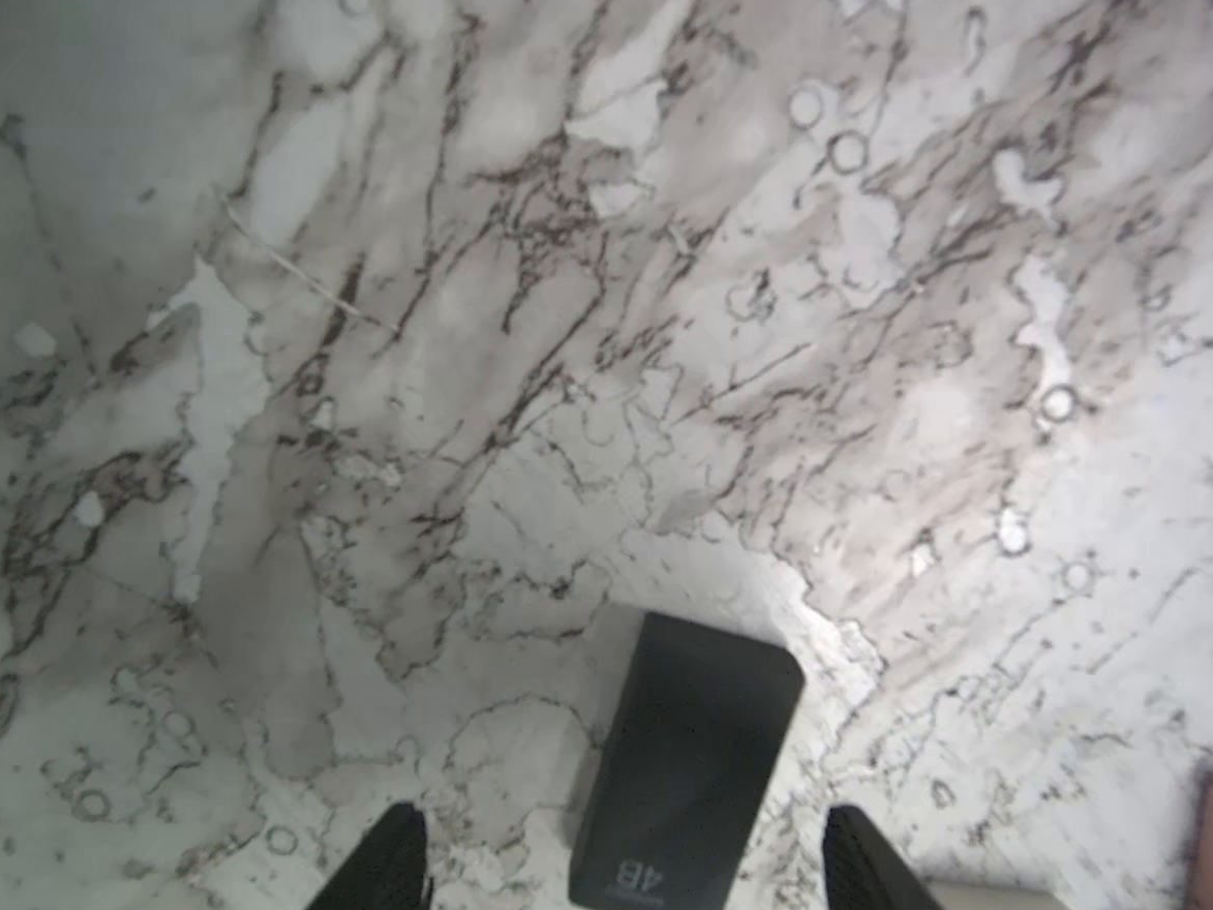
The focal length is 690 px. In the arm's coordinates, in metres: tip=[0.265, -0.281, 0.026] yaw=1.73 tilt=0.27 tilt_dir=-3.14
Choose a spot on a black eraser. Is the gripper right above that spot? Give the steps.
Black eraser: pixel (708, 686)
Where the gripper would land: (608, 791)
Error right in the picture ≈ 0.015 m
Error up in the picture ≈ 0.016 m
Picture right, in the arm's axes = (cos(yaw), sin(yaw)) = (cos(1.73), sin(1.73)) = (-0.159, 0.987)
Picture up, in the arm's axes = (-sin(yaw), cos(yaw)) = (-0.987, -0.159)
Move = error right × picture right + error up × picture up = 0.015 × (-0.159, 0.987) + 0.016 × (-0.987, -0.159) = (-0.018, 0.012) m
New position = tip + move = (0.265, -0.281) + (-0.018, 0.012) = (0.247, -0.269) m
Distance to move = √((-0.018)² + 0.012²) = 0.022 m
Lined up (within 0.02 m)? 0.022 ≥ 0.02, so no
